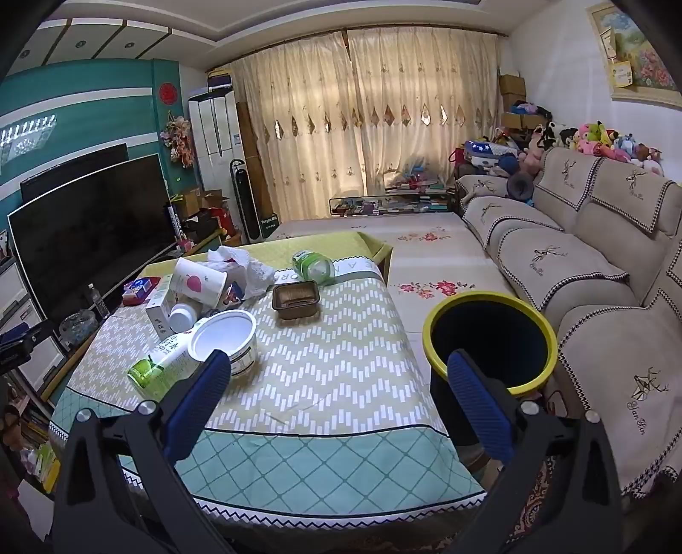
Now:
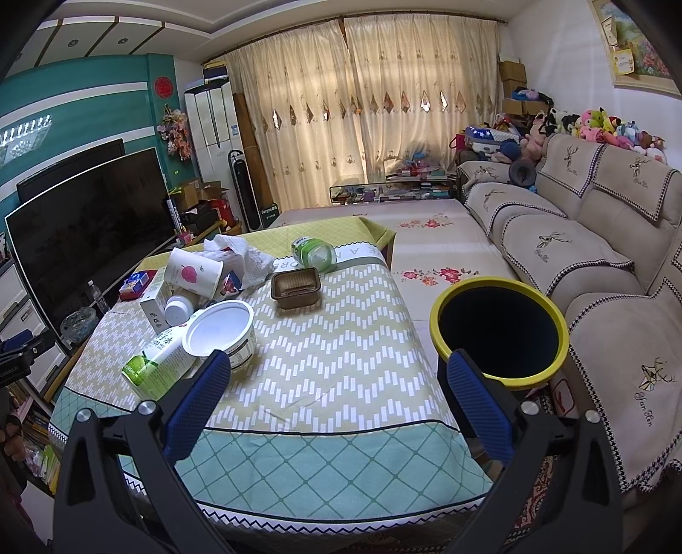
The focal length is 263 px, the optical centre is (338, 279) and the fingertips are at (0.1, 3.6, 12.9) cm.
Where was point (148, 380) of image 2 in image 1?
[154, 383]
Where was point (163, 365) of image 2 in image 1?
[168, 368]
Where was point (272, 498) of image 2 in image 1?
[271, 494]
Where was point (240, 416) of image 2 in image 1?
[242, 419]
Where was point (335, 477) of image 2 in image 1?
[330, 476]
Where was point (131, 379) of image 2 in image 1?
[137, 382]
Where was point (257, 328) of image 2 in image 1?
[259, 337]
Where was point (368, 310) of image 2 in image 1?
[364, 322]
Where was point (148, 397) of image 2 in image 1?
[149, 398]
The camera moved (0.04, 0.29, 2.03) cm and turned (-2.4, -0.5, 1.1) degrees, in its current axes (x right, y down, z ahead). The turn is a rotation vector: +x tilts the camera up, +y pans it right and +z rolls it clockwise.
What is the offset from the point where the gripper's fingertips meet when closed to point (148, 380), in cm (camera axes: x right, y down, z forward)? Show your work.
Match in image 1: (154, 383)
Lens distortion: too large to triangulate
Estimated depth ≈ 22.1 cm
Right of the camera ≈ -21.3 cm
Down from the camera ≈ 11.3 cm
From the fingertips = (right, down, depth) - fingertips = (-21.3, 11.3, 22.1) - (0.1, 3.6, 12.9) = (-21.4, 7.7, 9.2) cm
Would the fingertips close on that exact spot? no
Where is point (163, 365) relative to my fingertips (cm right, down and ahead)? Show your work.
Match in image 1: (168, 368)
Lens distortion: too large to triangulate
Estimated depth ≈ 24.3 cm
Right of the camera ≈ -20.3 cm
Down from the camera ≈ 9.9 cm
From the fingertips = (right, down, depth) - fingertips = (-20.3, 9.9, 24.3) - (0.1, 3.6, 12.9) = (-20.4, 6.3, 11.4) cm
Would the fingertips close on that exact spot? no
